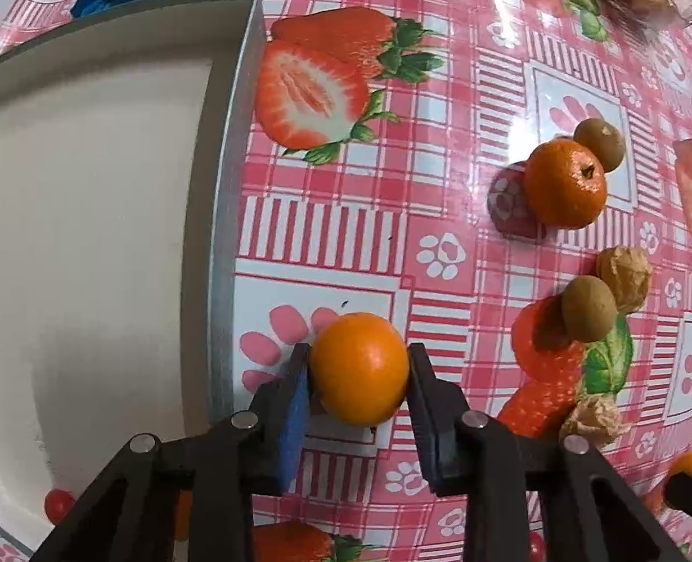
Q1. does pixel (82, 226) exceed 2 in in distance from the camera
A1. Yes

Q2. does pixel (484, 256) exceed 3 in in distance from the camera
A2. Yes

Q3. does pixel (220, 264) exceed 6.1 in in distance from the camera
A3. No

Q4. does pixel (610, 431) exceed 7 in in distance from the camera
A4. No

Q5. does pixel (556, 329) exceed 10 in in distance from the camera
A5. No

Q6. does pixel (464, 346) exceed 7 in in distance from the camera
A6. No

